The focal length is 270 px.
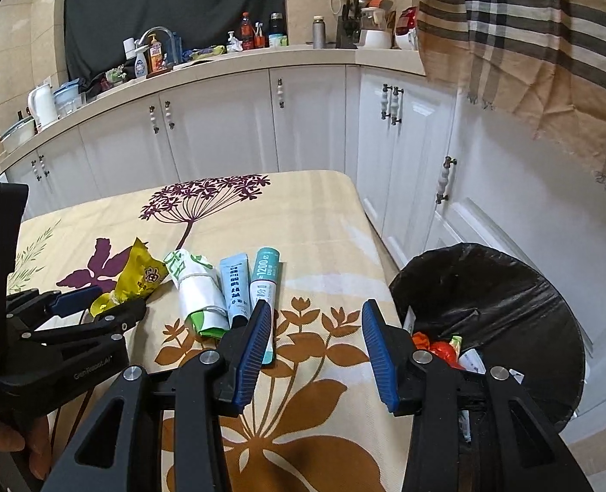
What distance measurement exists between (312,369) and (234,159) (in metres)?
1.034

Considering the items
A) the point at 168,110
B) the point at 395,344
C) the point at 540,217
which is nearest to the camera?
the point at 395,344

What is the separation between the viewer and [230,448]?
0.106m

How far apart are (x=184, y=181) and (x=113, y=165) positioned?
36.3cm

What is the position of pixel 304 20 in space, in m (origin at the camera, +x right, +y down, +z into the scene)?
(-0.012, -1.242, 1.072)

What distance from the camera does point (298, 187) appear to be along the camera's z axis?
29.9 cm

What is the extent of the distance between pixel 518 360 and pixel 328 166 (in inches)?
41.04

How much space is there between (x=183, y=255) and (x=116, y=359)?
0.320 ft

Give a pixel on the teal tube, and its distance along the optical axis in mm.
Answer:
[265, 282], 179 mm

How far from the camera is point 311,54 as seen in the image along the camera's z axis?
785 millimetres

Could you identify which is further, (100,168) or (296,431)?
(100,168)

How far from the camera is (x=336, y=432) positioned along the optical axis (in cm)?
11.1

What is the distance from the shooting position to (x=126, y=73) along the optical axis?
3.545 ft

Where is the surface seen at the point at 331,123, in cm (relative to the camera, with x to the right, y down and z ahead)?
(11.2, -49.9, 100.0)

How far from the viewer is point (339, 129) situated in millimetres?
1023

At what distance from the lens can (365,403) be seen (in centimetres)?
12.2

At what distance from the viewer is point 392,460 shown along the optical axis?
95 millimetres

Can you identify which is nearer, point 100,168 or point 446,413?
point 446,413
